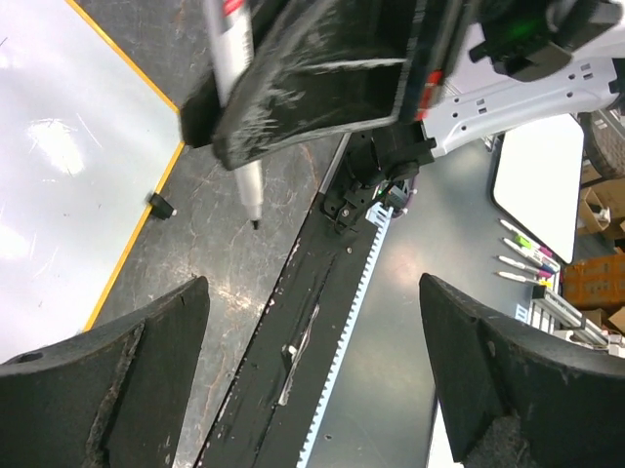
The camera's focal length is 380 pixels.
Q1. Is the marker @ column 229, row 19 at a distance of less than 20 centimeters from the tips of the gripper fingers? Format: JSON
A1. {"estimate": true}

